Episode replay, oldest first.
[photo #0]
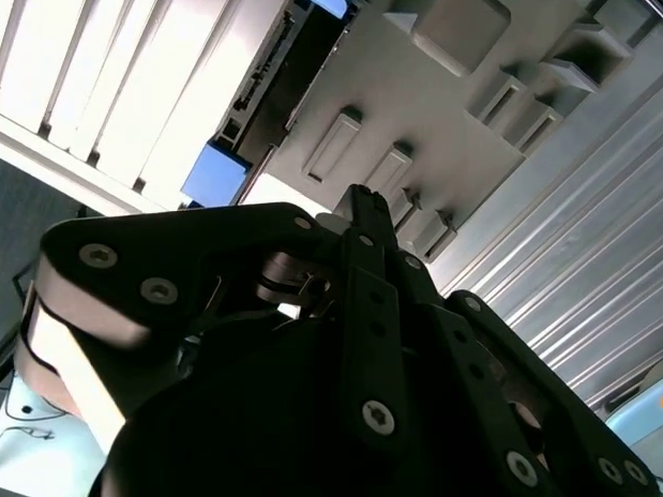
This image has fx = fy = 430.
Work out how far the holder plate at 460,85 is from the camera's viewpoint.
30.1 cm or so.
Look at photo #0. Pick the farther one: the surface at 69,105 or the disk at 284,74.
The surface at 69,105, by depth.
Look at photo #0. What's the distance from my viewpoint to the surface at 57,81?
Around 30.9 cm.
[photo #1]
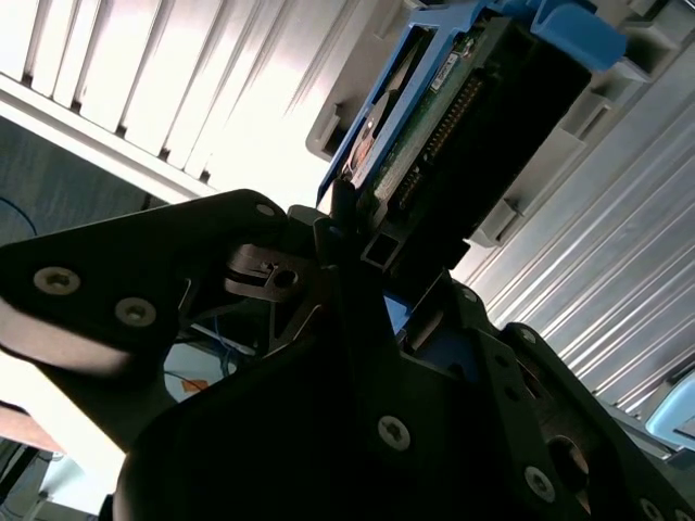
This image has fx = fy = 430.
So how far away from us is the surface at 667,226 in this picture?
It's roughly 41.5 cm from the lens.
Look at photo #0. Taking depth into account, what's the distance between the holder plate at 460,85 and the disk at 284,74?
My estimate is 18.6 cm.
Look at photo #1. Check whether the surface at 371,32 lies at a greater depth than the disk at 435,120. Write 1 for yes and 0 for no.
1
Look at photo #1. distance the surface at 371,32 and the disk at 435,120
Around 25.9 cm.
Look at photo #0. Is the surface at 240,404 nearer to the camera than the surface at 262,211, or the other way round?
Looks like the surface at 240,404.
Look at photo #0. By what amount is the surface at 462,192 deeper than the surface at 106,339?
The surface at 462,192 is 27.1 cm farther back.
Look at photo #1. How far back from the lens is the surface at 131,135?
It's about 37.7 cm away.
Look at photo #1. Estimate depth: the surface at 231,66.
I'd say 34.8 cm.
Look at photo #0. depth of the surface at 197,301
8.0 cm from the camera.
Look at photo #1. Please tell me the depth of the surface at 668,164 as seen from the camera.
Its depth is about 38.4 cm.
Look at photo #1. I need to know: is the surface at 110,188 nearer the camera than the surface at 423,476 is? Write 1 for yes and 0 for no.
0
